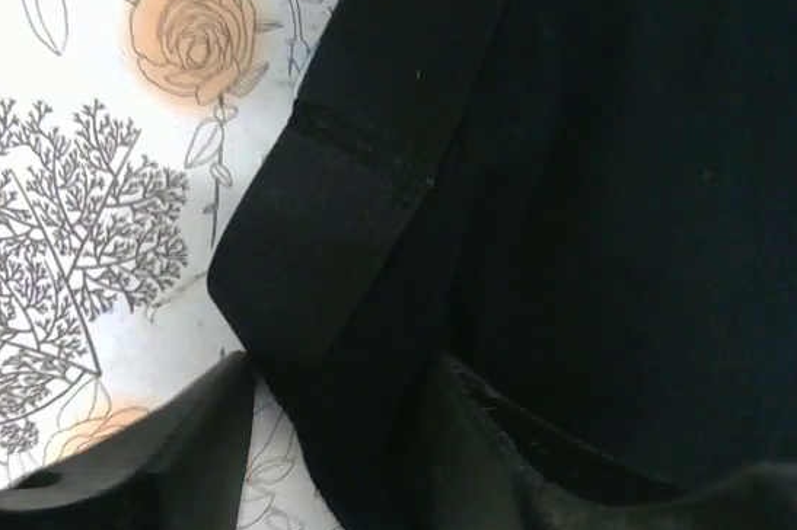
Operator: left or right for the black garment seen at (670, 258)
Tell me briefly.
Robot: The black garment seen at (670, 258)? right.
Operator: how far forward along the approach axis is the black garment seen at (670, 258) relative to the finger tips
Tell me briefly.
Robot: 0.9 in ahead.
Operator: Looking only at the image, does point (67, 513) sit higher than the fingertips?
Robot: No.
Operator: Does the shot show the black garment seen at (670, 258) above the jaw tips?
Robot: Yes.
